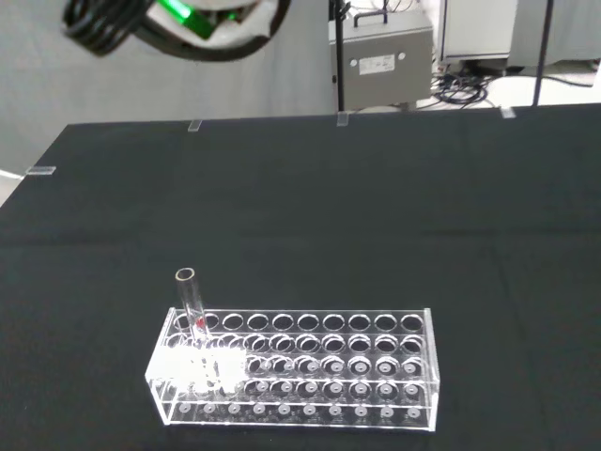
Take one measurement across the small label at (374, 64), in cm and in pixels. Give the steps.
Real size ≈ 12.8 cm
Edges: (359, 66), (394, 62)
Apparent size = sqrt((394 - 359)^2 + (66 - 62)^2) = 35 px
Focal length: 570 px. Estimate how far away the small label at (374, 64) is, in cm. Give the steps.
Distance = focal length * real size / apparent size = 570 * 12.8 / 35 = 208.5 cm
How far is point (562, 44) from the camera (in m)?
2.356
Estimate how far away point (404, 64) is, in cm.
204.6
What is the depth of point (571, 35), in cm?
233.0
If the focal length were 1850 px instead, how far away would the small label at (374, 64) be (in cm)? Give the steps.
Distance = focal length * real size / apparent size = 1850 * 12.8 / 35 = 676.6 cm
